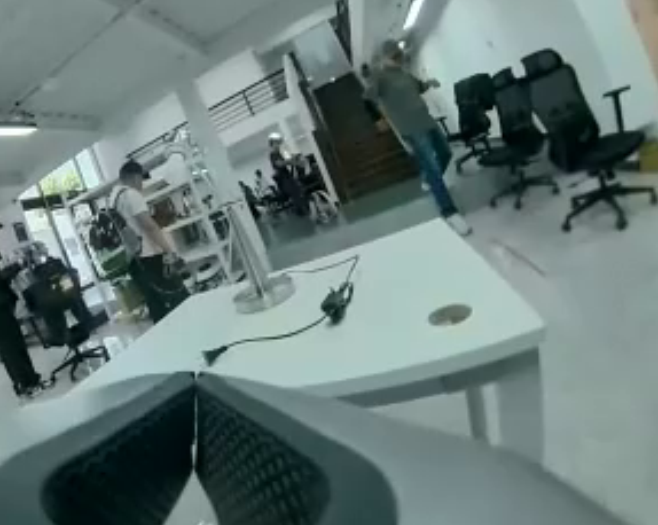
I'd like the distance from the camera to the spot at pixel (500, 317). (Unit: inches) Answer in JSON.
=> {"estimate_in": 17.5}
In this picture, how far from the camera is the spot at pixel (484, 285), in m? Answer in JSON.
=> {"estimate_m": 0.533}
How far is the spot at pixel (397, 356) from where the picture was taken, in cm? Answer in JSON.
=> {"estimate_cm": 44.9}
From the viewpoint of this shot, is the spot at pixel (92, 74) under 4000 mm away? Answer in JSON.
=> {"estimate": true}
